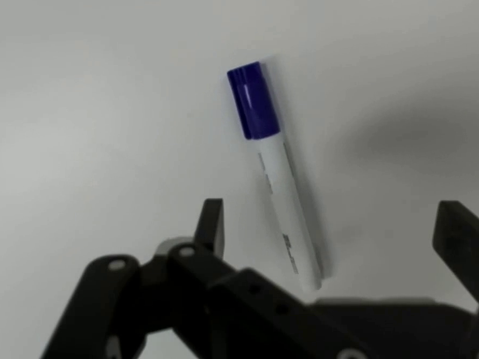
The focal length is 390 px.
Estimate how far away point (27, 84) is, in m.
0.230
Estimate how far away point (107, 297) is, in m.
0.095
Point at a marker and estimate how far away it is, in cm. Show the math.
Location: (259, 122)
Edge pixels: (241, 67), (315, 289)
Size in pixels = sqrt((315 - 241)^2 + (289 - 67)^2) = 234 px
Actual size ≈ 13.2 cm
Distance from the camera = focal length * actual size / size in pixels = 390 * 13.2 / 234 = 22.0 cm
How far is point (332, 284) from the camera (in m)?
0.235
